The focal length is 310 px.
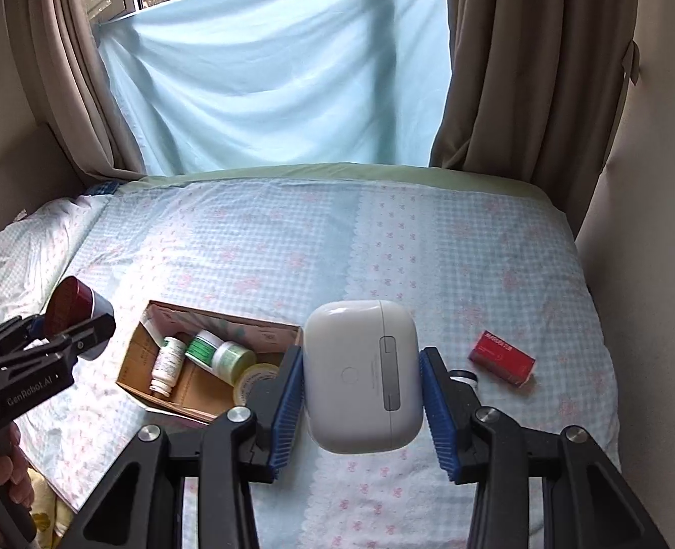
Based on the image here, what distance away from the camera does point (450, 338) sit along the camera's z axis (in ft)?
1.60

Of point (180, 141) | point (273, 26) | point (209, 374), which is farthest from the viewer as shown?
point (180, 141)

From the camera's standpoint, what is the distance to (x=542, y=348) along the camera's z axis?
0.44 metres

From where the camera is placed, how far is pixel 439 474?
36.0cm

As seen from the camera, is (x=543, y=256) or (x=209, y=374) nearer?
(x=209, y=374)

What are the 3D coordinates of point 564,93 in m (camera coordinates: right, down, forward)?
(0.548, -0.454, 0.512)

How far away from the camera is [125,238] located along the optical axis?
0.79 m

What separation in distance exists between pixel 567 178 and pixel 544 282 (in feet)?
1.32

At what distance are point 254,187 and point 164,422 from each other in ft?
2.05

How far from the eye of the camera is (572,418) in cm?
35.2

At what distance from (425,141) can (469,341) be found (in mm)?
729

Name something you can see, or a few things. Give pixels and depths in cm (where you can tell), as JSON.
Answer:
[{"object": "wall", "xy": [672, 234]}, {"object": "white earbud case", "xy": [364, 376], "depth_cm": 9.9}, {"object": "red carton", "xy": [501, 359], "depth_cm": 41.3}, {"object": "open cardboard box", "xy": [140, 361], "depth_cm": 46.7}]

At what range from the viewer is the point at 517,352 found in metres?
0.41

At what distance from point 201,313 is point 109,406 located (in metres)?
0.33

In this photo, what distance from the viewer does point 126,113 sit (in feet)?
3.25

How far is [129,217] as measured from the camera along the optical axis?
84.9cm

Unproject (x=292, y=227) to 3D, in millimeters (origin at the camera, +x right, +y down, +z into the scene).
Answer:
(-104, -108, 701)

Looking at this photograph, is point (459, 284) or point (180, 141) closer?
point (459, 284)
